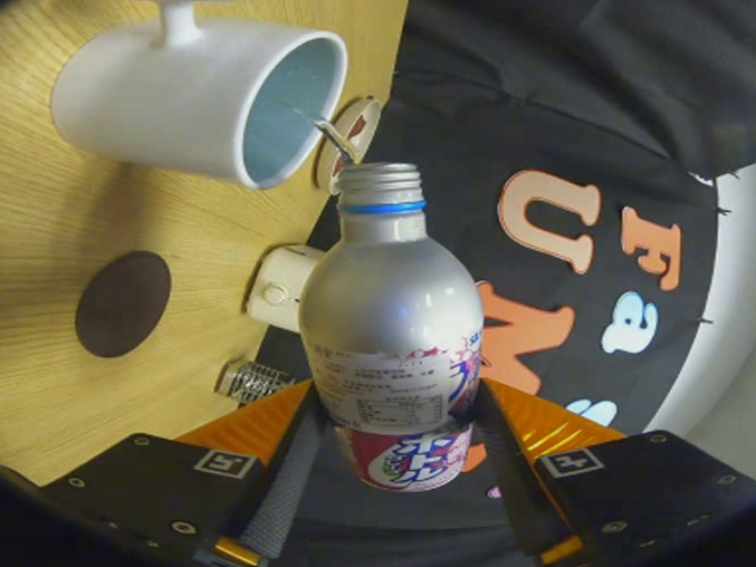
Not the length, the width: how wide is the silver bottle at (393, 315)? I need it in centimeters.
About 5.5 cm
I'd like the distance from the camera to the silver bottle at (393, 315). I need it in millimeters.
About 99 mm
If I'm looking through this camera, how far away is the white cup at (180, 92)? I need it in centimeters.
About 8.0 cm
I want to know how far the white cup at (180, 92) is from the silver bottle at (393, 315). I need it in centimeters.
About 9.5 cm
